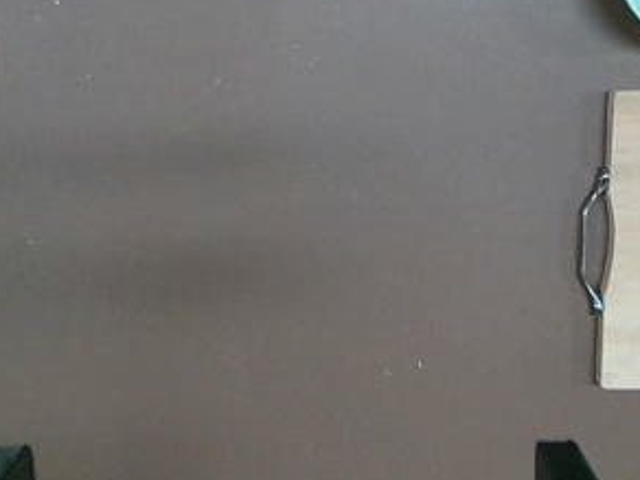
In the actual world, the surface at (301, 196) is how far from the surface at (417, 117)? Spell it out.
eleven centimetres

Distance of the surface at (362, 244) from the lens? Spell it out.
sixty-seven centimetres

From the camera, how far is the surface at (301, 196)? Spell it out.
sixty-six centimetres

